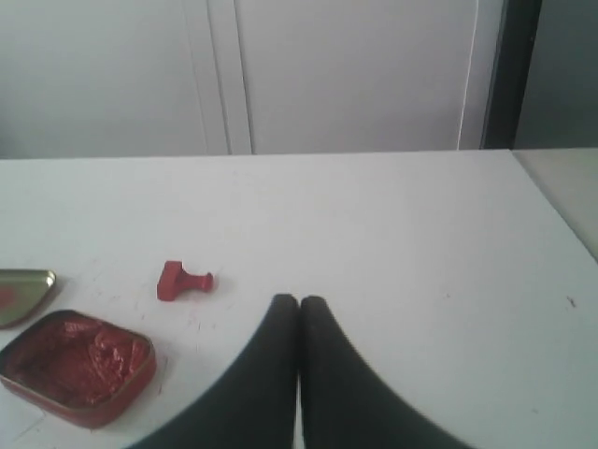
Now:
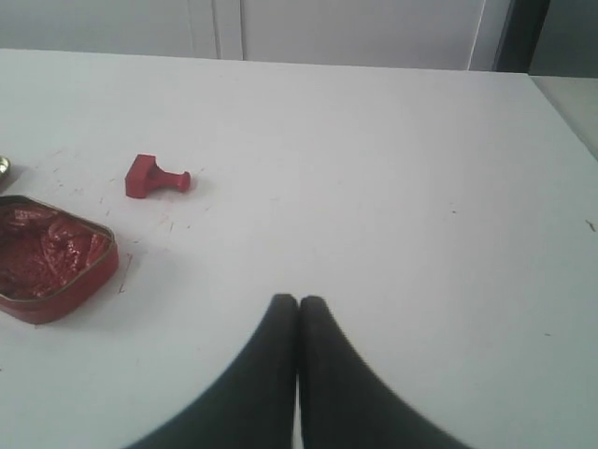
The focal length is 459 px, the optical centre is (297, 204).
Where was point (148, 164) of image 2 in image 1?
[176, 269]
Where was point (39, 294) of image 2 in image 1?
[92, 401]
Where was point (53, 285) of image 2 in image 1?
[103, 392]
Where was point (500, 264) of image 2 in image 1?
[492, 344]
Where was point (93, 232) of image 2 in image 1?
[133, 339]
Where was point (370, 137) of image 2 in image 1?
[369, 226]
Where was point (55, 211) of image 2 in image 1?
[99, 322]
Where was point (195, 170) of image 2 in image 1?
[216, 270]
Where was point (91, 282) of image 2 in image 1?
[134, 387]
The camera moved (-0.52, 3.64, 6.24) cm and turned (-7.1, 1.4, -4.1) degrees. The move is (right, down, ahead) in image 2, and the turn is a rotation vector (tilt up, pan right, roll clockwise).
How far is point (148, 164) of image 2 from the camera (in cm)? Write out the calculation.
Match in image 1: (176, 269)
Lens distortion: small
Without the rotation = (176, 269) rotated by (7.1, -1.4, 4.1) degrees = (163, 203)
Shift in y = 203 - 164 = 39 px
Pixels from centre = 203 - 204 = -1 px
Depth = (focal length × move down - pixels from centre × move ahead) / shift = (459 × 3.64 - (-1) × 6.24) / 39 = (1670.76 - (-6.24)) / 39 = 1677 / 39 = 43.0 cm
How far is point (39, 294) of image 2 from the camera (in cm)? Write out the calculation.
Match in image 1: (92, 401)
Lens distortion: small
Without the rotation = (92, 401) rotated by (7.1, -1.4, 4.1) degrees = (76, 324)
Shift in x = 76 - 39 = 37 px
Pixels from centre = 76 - 297 = -221 px
Depth = (focal length × move right - pixels from centre × move ahead) / shift = (459 × (-0.52) - (-221) × 6.24) / 37 = (-238.68 - (-1379.04)) / 37 = 1140.36 / 37 = 30.8 cm
